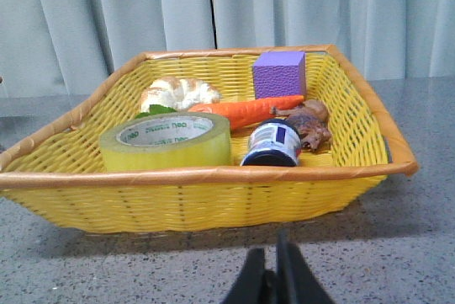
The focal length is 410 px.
How long is a straight line from the fingertips to the yellow basket @ (202, 197)? No need to be exact. Say it as you would aloud.
=> sixteen centimetres
Estimate the left/right move needed to align the gripper with the purple block @ (279, 75). No need to be exact. Say it as you would aloud.
=> one centimetre right
How far forward until the jaws are level with the small dark jar @ (272, 144)? No need to be exact. Say it as you would aloud.
=> twenty-one centimetres
how far is the carrot @ (245, 109) off the gripper centerline, left or right? No need to be exact. Say it as you would aloud.
=> three centimetres left
How far forward is the purple block @ (279, 75), measured from the fingertips along where the gripper points? No need to be exact. Say it as you would aloud.
=> forty-two centimetres
